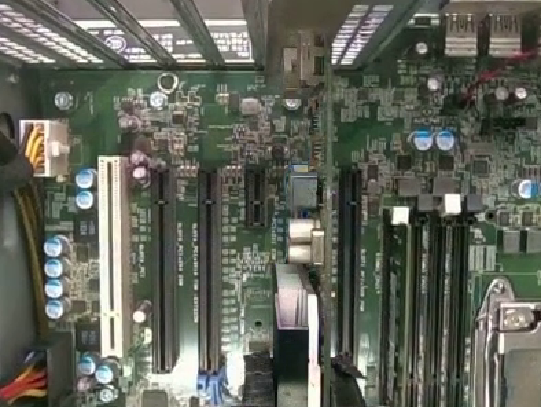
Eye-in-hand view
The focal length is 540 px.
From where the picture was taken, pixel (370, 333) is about 0.240 m away.
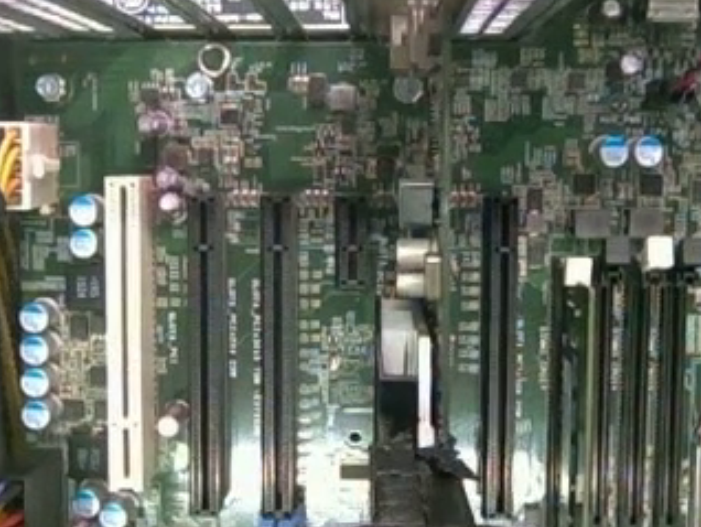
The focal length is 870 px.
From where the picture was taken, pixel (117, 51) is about 0.241 m away.
